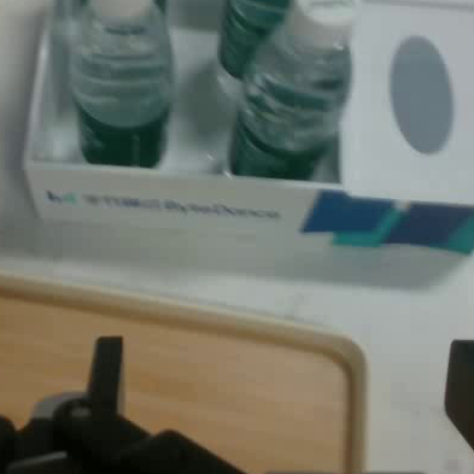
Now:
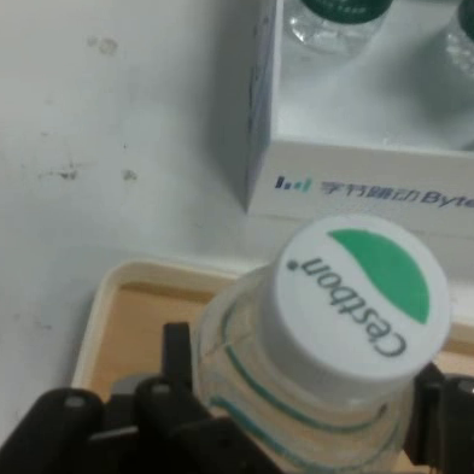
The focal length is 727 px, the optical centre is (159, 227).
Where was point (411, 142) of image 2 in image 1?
[181, 156]
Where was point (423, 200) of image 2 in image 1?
[166, 207]
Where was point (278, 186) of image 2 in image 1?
[51, 199]
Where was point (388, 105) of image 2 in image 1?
hidden
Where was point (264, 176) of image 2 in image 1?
[37, 192]
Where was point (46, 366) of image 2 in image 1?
out of view
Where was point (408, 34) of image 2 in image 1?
[188, 61]
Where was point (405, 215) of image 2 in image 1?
[161, 218]
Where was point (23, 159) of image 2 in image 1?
out of view
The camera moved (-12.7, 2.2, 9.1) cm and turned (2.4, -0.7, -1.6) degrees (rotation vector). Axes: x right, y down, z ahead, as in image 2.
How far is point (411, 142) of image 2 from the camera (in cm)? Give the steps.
Same point in image 1: (181, 156)
Lens distortion: small
With the camera's turn undone = (181, 156) rotated by (-2.4, 0.7, 1.6) degrees = (191, 187)
Parallax in x = 191 − 411 = -220 px
Pixels from centre = 191 − 159 = 32 px
Depth = (focal length × move right − pixels from centre × move ahead) / parallax = (727 × (-12.7) − 32 × 9.1) / (-220) = (-9232.9 − 291.2) / (-220) = -9524.1 / (-220) = 43.3 cm
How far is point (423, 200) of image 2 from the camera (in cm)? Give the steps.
Same point in image 1: (166, 207)
Lens distortion: small
With the camera's turn undone = (166, 207) rotated by (-2.4, 0.7, 1.6) degrees = (175, 238)
Parallax in x = 175 − 423 = -248 px
Pixels from centre = 175 − 159 = 16 px
Depth = (focal length × move right − pixels from centre × move ahead) / parallax = (727 × (-12.7) − 16 × 9.1) / (-248) = (-9232.9 − 145.6) / (-248) = -9378.5 / (-248) = 37.8 cm
